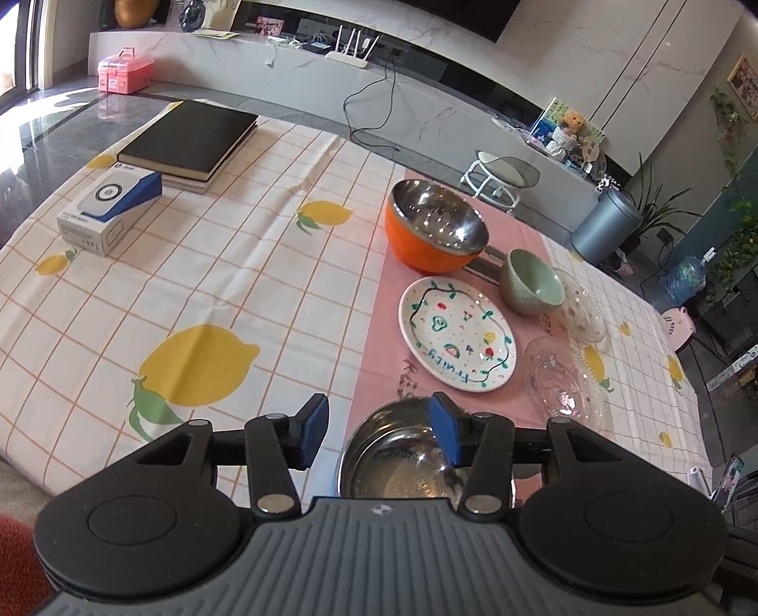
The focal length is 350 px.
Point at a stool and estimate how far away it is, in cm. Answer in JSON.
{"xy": [500, 177], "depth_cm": 134.5}
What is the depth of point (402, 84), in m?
1.336
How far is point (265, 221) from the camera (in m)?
0.374
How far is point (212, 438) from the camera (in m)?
0.087
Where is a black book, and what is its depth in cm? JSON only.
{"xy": [189, 140], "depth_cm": 38.0}
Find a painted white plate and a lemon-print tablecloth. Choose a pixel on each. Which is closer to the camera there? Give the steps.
Painted white plate: pixel (457, 334), depth ≈ 36.9 cm
Lemon-print tablecloth: pixel (213, 294), depth ≈ 29.6 cm
Depths: 29.6 < 36.9
Closer: lemon-print tablecloth
